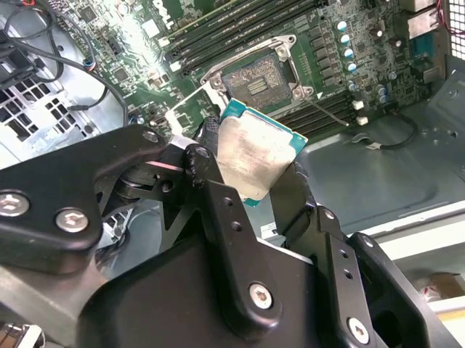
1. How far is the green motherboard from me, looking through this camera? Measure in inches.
About 11.0 inches
